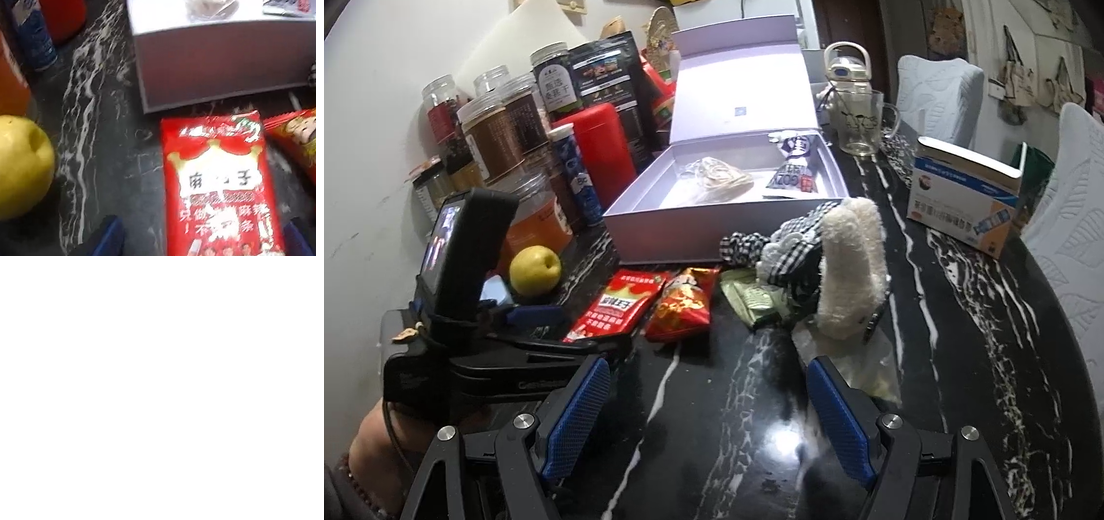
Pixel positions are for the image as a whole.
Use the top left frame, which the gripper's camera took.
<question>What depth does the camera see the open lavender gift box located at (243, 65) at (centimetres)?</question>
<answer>15.1 cm or so.</answer>
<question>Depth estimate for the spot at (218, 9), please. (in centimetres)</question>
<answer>About 22.8 cm.</answer>
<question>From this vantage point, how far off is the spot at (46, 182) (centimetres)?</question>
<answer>Approximately 12.2 cm.</answer>
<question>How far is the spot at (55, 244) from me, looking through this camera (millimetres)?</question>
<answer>The camera is 120 mm from the spot at (55, 244).</answer>
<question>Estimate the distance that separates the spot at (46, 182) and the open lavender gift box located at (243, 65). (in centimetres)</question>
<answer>~13.3 cm</answer>
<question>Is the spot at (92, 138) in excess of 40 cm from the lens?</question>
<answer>no</answer>
